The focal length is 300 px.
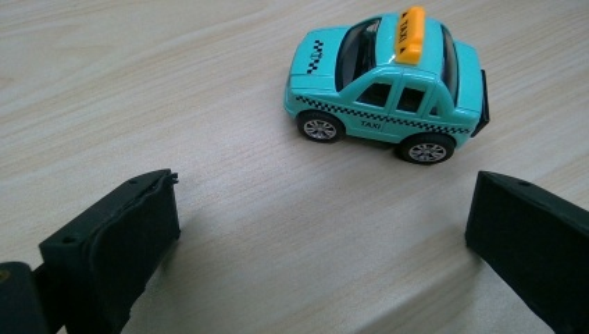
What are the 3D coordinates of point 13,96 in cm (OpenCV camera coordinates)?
(-11.7, -2.9, 12.4)

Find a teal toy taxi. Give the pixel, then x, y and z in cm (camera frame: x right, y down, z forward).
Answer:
[385, 84], at (2.7, -2.4, 8.9)

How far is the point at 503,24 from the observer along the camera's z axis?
0.140 metres

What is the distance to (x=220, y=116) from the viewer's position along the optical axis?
4.71 inches

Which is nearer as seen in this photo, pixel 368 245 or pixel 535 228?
pixel 535 228

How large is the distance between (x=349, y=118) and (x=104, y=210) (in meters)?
0.074

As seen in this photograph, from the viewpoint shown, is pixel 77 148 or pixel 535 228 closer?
pixel 535 228

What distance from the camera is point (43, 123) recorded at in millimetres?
119

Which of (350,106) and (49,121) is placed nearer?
(350,106)

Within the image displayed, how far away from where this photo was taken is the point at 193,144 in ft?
0.375

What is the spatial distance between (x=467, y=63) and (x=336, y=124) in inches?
1.67

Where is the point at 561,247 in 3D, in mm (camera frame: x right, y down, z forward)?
(54, 16, 61)

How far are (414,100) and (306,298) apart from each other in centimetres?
6.8

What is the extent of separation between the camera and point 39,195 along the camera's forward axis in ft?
0.347

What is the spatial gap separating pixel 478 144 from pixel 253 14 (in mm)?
114

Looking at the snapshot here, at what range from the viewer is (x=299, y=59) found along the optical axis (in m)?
0.104

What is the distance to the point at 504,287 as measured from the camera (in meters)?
0.093

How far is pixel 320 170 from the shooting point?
0.110 meters
